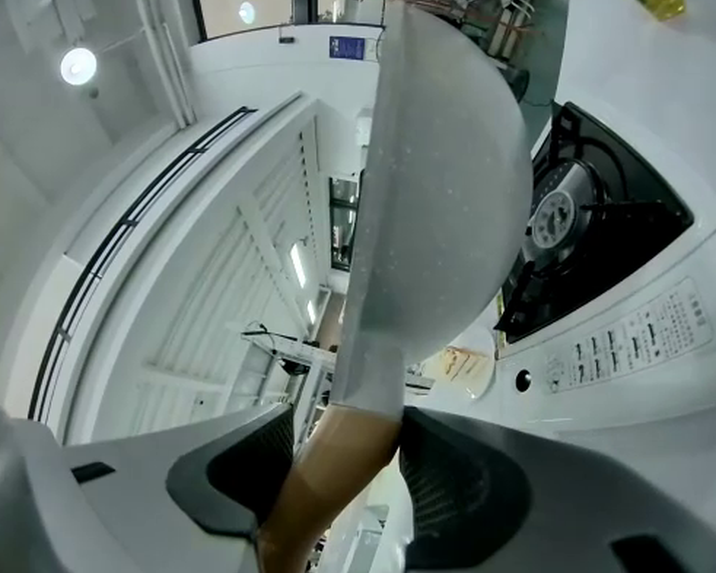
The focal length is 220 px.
Given the surface at column 321, row 133 and the surface at column 547, row 395, the farther one from the lens is the surface at column 321, row 133.
The estimated depth of the surface at column 169, row 419 from the camera is 1.60 m.
Measured from the camera, the surface at column 228, row 130 is 2.49 m away.
The estimated distance from the surface at column 169, row 419 to the surface at column 290, row 121 is 3.60 m.
The estimated distance from the surface at column 185, row 481 to the surface at column 547, row 395 is 0.36 m.
From where the picture was taken, the surface at column 185, row 481 is about 0.06 m away.
The range from the camera to the surface at column 290, row 121 is 2.28 m.
